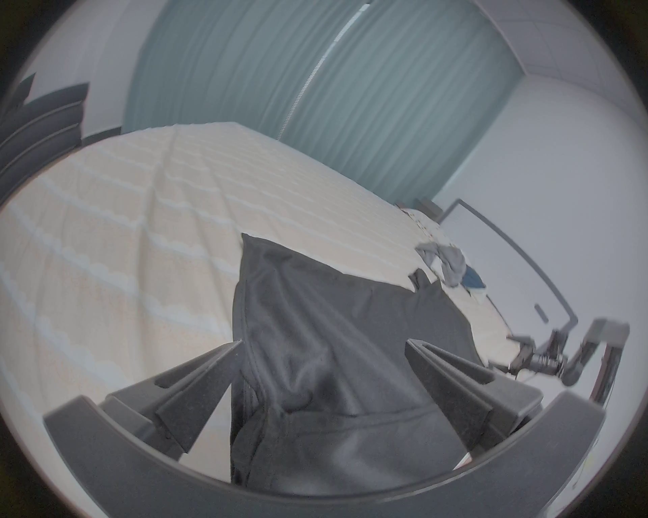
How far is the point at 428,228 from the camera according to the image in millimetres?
1229

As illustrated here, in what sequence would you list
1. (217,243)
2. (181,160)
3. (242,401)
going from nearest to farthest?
(242,401), (217,243), (181,160)

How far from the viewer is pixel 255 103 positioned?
100.7 cm

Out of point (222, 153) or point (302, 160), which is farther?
point (302, 160)

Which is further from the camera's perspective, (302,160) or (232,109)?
(232,109)

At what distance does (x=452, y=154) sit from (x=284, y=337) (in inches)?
86.94

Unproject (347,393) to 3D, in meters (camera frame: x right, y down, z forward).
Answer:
(0.024, 0.128, 0.140)

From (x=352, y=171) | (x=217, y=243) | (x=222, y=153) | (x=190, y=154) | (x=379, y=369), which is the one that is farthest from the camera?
(x=352, y=171)

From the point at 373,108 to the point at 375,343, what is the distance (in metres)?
1.651

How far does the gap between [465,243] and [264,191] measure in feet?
5.488

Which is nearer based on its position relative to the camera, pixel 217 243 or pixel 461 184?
pixel 217 243

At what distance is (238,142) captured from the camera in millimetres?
570

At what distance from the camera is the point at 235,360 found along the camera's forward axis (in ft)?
0.268

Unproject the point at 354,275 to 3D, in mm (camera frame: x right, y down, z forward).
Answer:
(58, 29, 315)

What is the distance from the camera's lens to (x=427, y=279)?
482 mm

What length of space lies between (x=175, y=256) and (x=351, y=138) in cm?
156.5

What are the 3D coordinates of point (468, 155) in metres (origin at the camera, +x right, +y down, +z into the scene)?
(1.609, -1.144, 1.391)

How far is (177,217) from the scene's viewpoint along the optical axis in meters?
0.190

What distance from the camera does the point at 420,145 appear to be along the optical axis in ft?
4.426

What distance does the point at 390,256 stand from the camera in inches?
18.90

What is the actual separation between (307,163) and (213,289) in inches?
34.83

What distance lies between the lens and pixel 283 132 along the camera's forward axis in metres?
1.185

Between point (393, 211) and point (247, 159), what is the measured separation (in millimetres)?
977
